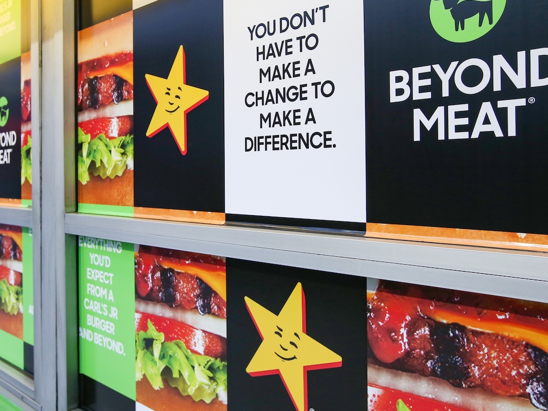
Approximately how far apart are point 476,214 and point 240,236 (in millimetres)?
392

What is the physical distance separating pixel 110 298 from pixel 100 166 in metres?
0.35

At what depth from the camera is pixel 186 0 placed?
3.27ft

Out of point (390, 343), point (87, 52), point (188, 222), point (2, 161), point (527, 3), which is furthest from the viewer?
point (2, 161)

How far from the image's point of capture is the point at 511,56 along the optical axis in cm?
65

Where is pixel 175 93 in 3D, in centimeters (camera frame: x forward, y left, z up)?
(102, 22, 25)

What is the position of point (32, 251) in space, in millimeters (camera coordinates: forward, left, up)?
(1377, 749, -144)

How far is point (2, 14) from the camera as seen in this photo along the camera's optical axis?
1520 mm

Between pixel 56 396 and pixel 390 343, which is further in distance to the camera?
pixel 56 396

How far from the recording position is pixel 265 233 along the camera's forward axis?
839mm

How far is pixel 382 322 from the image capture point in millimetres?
766

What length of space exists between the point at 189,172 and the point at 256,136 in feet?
0.65

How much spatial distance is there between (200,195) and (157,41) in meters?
0.38

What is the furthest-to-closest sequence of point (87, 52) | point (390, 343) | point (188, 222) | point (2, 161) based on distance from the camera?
point (2, 161) → point (87, 52) → point (188, 222) → point (390, 343)

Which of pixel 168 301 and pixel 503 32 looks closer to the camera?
pixel 503 32

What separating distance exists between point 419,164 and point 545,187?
16 cm

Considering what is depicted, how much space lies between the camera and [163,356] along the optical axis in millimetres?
1079

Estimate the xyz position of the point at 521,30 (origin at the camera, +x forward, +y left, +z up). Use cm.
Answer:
(64, -31, 22)

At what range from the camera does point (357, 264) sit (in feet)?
2.42

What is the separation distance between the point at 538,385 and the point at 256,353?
45 centimetres

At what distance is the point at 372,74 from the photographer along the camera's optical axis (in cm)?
75

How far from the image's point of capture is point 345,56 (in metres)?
0.78

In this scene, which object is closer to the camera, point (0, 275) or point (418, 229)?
point (418, 229)
